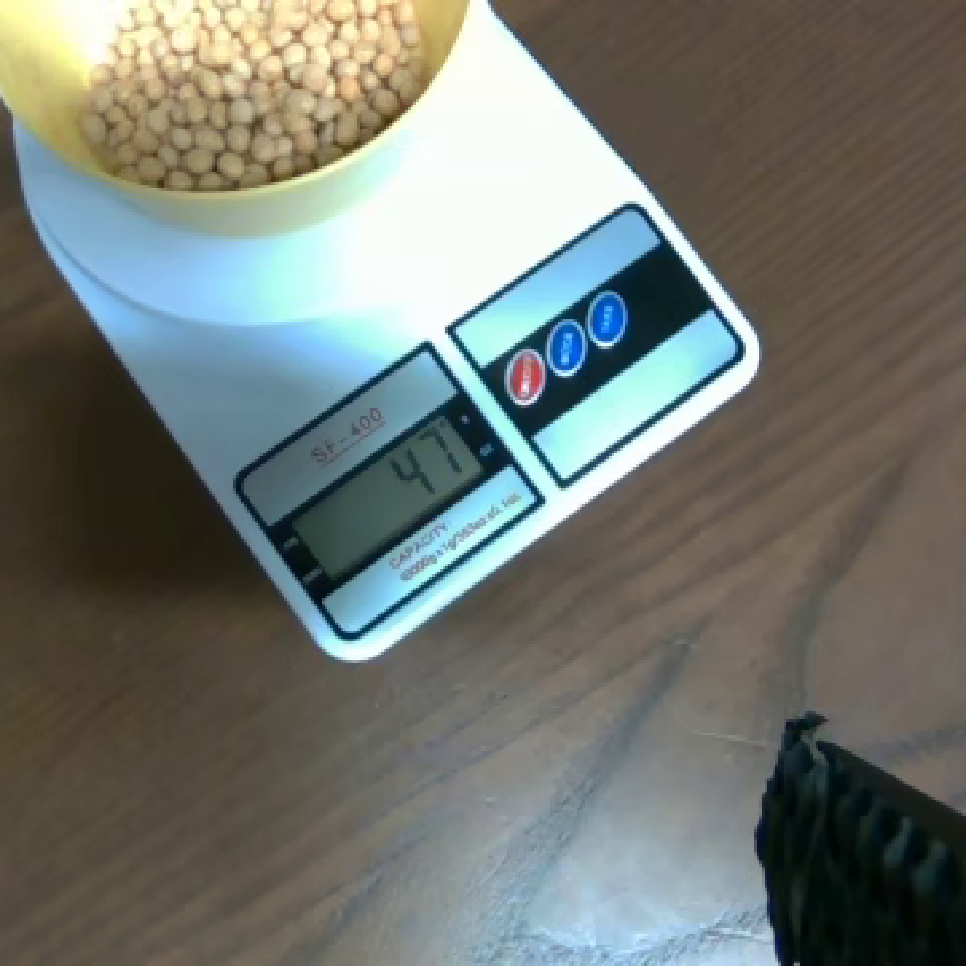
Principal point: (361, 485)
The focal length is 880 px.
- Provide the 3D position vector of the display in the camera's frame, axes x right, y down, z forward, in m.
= (0.017, -0.004, 0.241)
